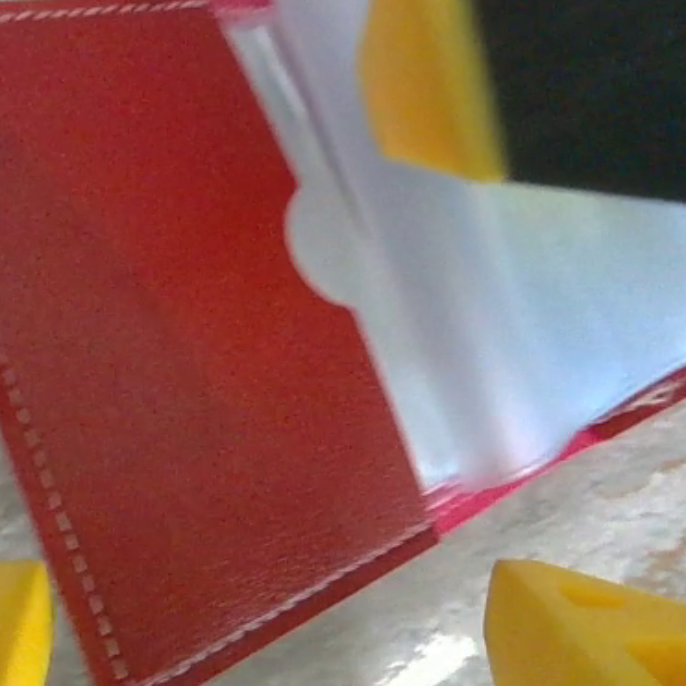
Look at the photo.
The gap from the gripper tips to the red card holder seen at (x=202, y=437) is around 1.1 in.
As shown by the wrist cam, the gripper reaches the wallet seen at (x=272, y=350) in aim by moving up.
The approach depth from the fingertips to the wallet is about 1.4 in.
